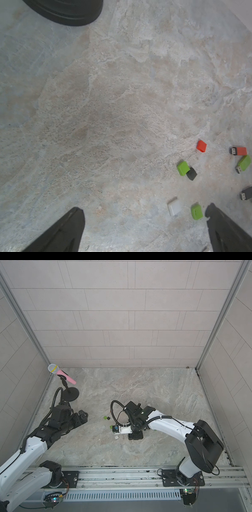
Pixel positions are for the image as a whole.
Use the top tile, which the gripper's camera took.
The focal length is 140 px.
What is the fingertip distance to the green cover at (196, 211) (mm)?
176 millimetres.
